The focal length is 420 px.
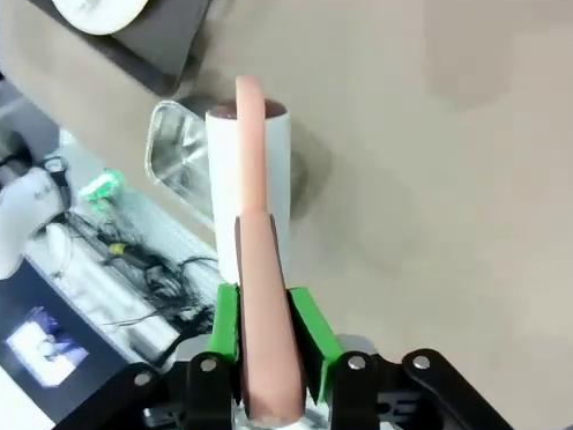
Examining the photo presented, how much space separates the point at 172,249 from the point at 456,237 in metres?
0.702

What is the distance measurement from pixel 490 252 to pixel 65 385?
1.175 m

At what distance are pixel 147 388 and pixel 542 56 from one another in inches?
13.34

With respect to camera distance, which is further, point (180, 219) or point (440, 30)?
point (180, 219)

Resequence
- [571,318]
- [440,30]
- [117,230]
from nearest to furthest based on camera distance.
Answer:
[440,30]
[571,318]
[117,230]

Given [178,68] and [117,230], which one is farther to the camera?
[117,230]

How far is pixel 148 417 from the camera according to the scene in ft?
0.307

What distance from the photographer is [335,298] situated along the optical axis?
537mm

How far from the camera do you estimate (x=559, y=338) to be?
0.388m

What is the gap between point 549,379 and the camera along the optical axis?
42.3 cm

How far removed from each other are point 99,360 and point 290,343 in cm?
119.1

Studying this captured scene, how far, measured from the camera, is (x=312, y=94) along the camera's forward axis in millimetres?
398

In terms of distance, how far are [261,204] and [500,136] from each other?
0.812 feet

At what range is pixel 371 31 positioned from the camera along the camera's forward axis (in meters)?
0.335

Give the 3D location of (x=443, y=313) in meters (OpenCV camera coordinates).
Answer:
(0.184, 0.115, 0.459)

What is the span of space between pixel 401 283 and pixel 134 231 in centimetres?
73.3

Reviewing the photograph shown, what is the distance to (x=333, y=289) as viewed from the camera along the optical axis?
1.739 feet

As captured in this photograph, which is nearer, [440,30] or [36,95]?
[440,30]

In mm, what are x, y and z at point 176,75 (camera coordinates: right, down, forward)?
(-129, -164, 463)

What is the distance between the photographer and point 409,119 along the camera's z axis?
0.362 m

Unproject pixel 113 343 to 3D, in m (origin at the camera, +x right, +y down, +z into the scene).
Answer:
(-0.513, 0.386, 1.137)

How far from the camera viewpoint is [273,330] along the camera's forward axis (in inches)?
5.04

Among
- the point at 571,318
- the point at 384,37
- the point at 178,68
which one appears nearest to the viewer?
the point at 384,37
